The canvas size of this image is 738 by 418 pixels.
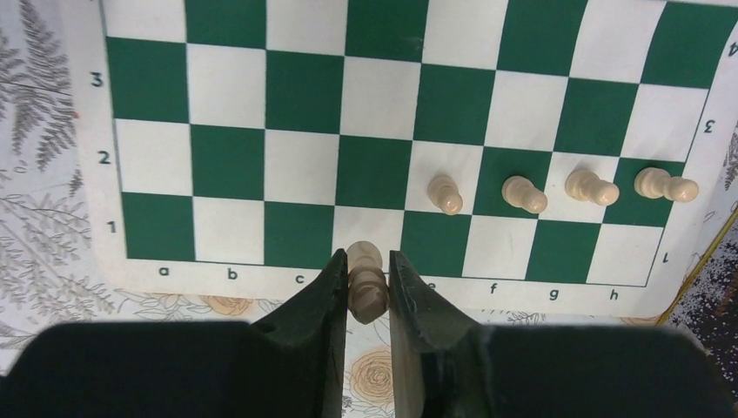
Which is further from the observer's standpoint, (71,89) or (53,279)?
(53,279)

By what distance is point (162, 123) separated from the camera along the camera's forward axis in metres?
0.18

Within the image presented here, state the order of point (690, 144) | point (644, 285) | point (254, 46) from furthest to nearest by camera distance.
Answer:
point (644, 285) → point (690, 144) → point (254, 46)

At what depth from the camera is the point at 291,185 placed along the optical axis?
19.6cm

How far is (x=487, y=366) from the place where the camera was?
32 mm

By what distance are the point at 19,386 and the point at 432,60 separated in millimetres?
183

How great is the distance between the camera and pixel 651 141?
0.642 ft

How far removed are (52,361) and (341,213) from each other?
6.71 inches

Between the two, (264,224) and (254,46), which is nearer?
(254,46)

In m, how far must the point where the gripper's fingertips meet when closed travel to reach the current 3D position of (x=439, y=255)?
0.07

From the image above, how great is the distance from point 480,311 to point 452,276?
3.0cm

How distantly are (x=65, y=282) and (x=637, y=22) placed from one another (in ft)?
1.08

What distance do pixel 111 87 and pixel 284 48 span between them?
0.09m

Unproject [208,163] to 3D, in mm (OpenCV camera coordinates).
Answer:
(-84, -26, 191)

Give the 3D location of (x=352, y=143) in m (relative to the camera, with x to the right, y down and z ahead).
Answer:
(-0.010, -0.035, 0.191)

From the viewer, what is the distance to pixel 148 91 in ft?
0.59

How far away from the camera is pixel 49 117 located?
0.601ft

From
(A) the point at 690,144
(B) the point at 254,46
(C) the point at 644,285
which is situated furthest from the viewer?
(C) the point at 644,285

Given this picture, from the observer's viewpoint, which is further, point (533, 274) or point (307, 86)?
point (533, 274)

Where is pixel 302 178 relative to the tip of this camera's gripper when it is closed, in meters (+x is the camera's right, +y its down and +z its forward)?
(-0.035, -0.037, 0.046)

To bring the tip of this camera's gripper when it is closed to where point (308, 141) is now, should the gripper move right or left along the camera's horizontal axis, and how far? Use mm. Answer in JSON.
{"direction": "left", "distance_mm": 31}

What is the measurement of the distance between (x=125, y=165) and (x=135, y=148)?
10 millimetres

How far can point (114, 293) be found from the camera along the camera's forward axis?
211 mm

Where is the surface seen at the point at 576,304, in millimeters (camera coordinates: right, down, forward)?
(122, 54, 223)

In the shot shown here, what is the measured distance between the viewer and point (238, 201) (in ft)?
0.65

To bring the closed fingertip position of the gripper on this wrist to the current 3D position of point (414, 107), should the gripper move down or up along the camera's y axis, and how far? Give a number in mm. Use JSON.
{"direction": "up", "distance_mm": 71}

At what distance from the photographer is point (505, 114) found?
0.19 m
